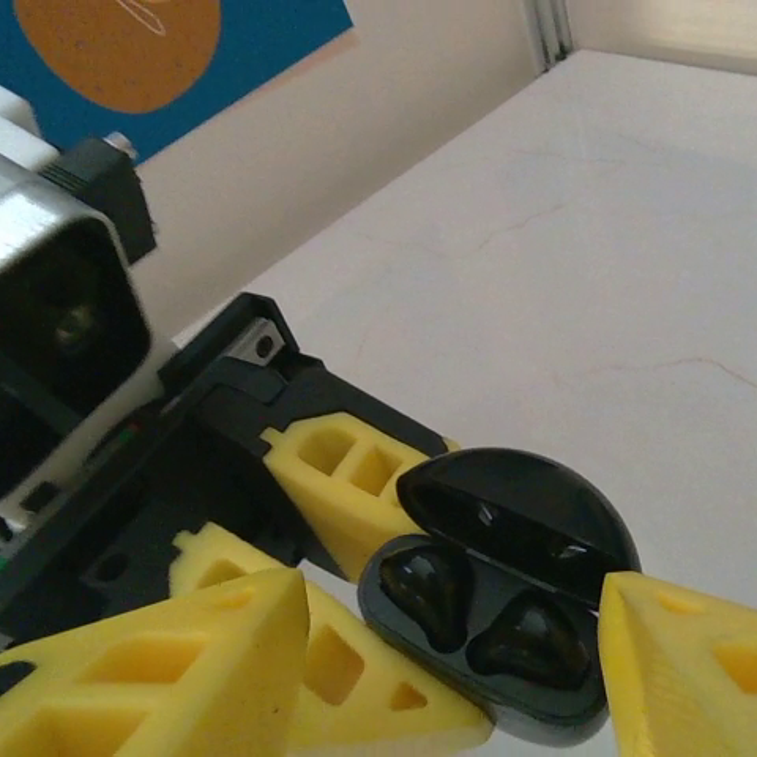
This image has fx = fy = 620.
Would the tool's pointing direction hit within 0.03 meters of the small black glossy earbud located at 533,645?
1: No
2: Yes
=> 2
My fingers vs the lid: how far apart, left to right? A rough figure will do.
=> right 0.01 meters
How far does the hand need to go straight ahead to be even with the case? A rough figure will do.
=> 0.01 meters
